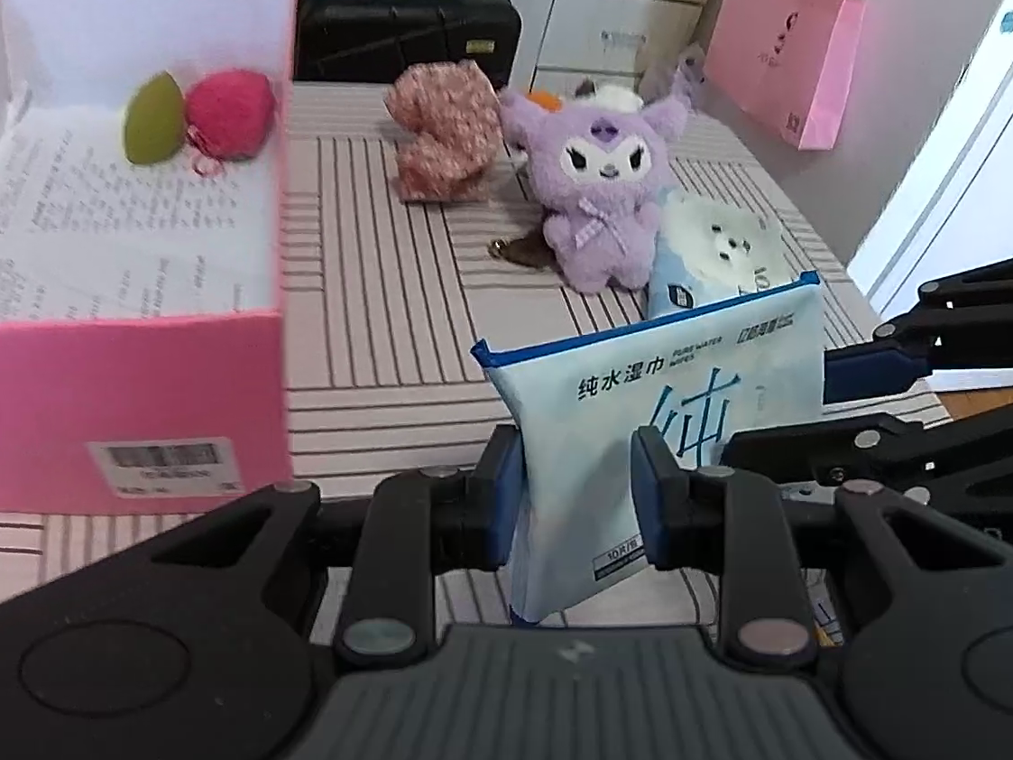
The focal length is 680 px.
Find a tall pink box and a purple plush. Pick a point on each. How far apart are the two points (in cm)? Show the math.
Tall pink box: pixel (4, 382), depth ~ 13.5 cm
Purple plush: pixel (595, 166), depth ~ 35.0 cm
Gap across the image ~ 19.1 cm
Depth gap = 35.0 - 13.5 = 21.5 cm
Total distance = sqrt(gap across the image**2 + depth gap**2) = sqrt(19.1**2 + 21.5**2) = 28.8 cm
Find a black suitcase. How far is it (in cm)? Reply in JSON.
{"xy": [360, 35], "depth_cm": 89.0}
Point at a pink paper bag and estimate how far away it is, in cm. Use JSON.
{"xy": [786, 32], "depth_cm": 102.7}
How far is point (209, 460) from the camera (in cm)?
18.9
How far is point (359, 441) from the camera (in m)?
0.262
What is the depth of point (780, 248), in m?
0.419
